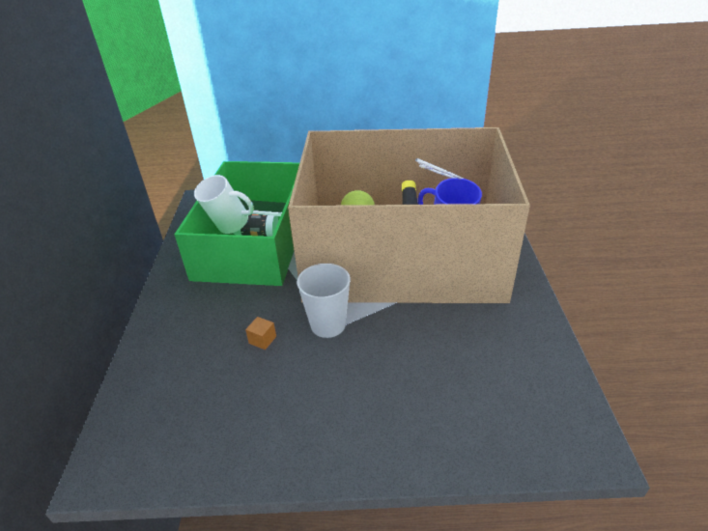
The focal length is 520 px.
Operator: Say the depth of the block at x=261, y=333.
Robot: 90.6cm
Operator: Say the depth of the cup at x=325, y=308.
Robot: 87.9cm
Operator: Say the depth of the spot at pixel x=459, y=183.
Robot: 100.5cm
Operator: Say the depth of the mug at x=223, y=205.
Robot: 106.1cm
